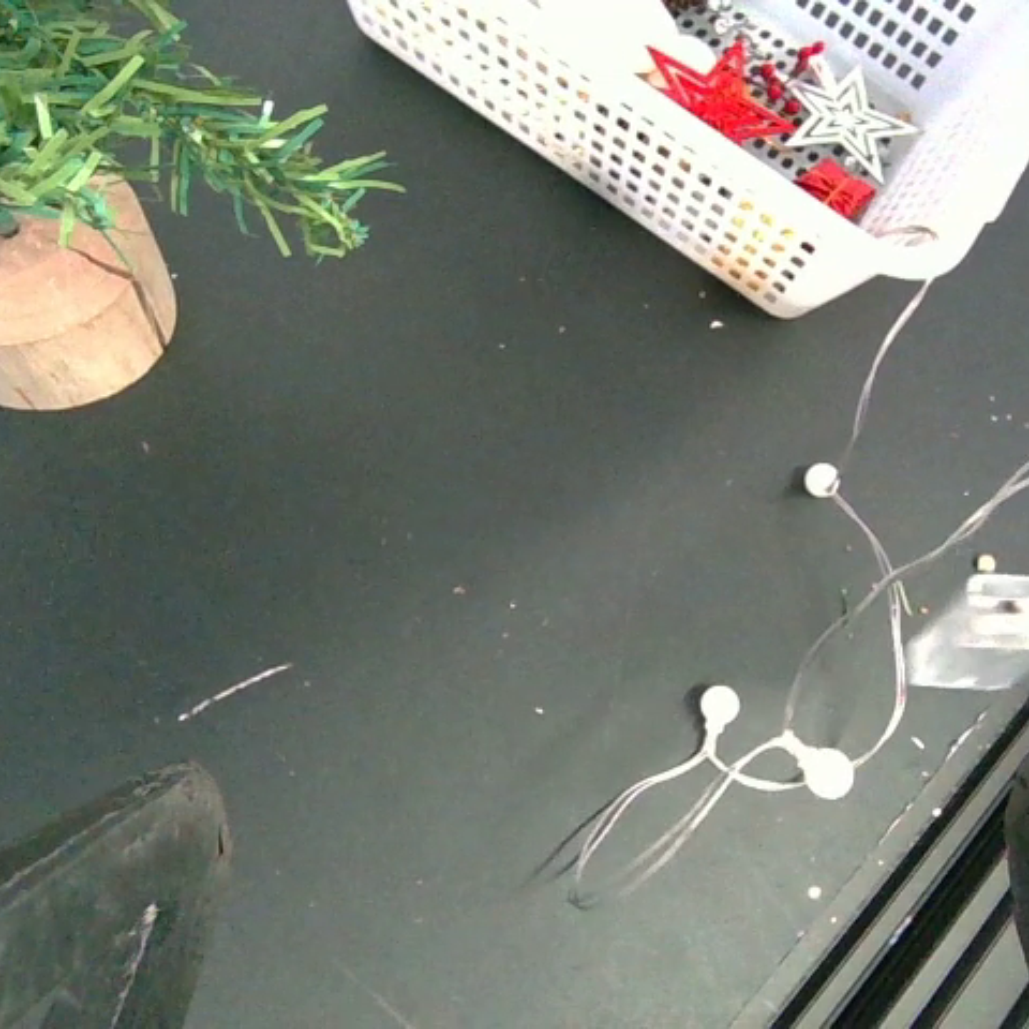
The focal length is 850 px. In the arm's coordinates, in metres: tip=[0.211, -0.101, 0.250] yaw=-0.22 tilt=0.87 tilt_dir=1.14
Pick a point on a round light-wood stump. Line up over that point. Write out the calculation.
Round light-wood stump: pixel (52, 326)
Where the gripper would land: (469, 852)
Error right in the picture: about -0.162 m
Error up in the picture: about 0.169 m
Picture right, in the arm's axes = (cos(yaw), sin(yaw)) = (cos(-0.22), sin(-0.22)) = (0.976, -0.218)
Picture up, in the arm's axes = (-sin(yaw), cos(yaw)) = (0.218, 0.976)
Move = error right * picture right + error up * picture up = -0.162 * (0.976, -0.218) + 0.169 * (0.218, 0.976) = (-0.121, 0.200) m
Target = tip + move = (0.211, -0.101) + (-0.121, 0.200) = (0.090, 0.099) m
Distance to move = sqrt((-0.121)^2 + 0.200^2) = 0.234 m
Lined up already (within 0.02 m)? 0.234 >= 0.02, so no
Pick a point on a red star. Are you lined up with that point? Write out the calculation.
Red star: pixel (714, 97)
Where the gripper would land: (469, 852)
Error right in the picture: about 0.100 m
Error up in the picture: about 0.376 m
Picture right, in the arm's axes = (cos(yaw), sin(yaw)) = (cos(-0.22), sin(-0.22)) = (0.976, -0.218)
Picture up, in the arm's axes = (-sin(yaw), cos(yaw)) = (0.218, 0.976)
Move = error right * picture right + error up * picture up = 0.100 * (0.976, -0.218) + 0.376 * (0.218, 0.976) = (0.180, 0.345) m
Target = tip + move = (0.211, -0.101) + (0.180, 0.345) = (0.391, 0.244) m
Distance to move = sqrt(0.180^2 + 0.345^2) = 0.389 m
Lined up (within 0.02 m)? 0.389 >= 0.02, so no
